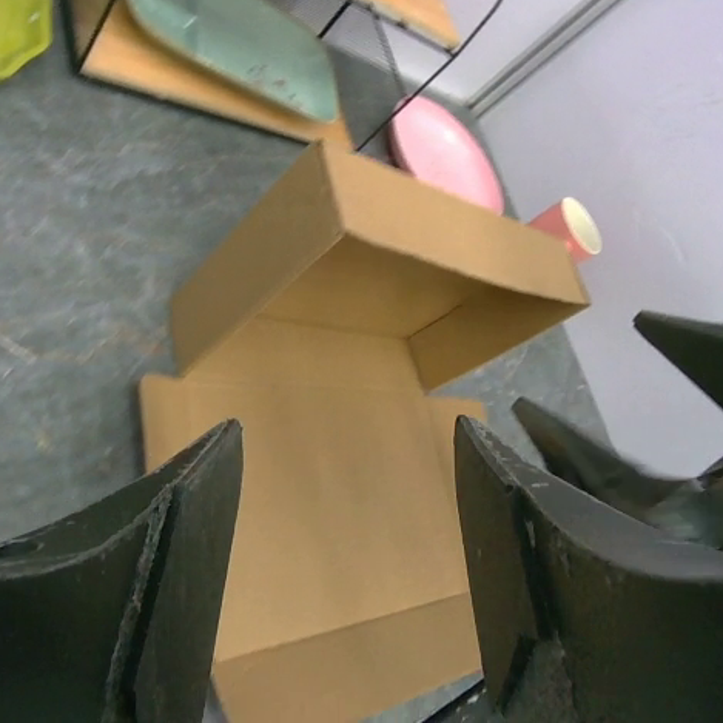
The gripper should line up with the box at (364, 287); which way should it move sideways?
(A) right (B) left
(A) right
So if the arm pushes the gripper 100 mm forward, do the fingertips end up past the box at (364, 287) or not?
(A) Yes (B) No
(B) No
